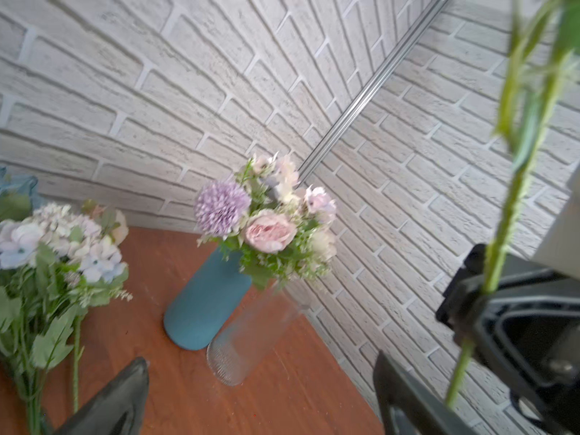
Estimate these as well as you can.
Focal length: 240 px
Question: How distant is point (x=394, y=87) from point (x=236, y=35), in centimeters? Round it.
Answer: 56 centimeters.

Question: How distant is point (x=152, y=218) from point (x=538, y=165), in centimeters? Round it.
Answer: 94 centimeters.

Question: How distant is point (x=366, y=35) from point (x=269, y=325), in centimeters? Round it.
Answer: 72 centimeters.

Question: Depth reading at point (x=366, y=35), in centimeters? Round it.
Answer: 69 centimeters.

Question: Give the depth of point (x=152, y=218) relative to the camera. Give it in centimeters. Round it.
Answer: 59 centimeters.

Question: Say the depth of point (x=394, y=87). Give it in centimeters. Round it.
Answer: 82 centimeters.

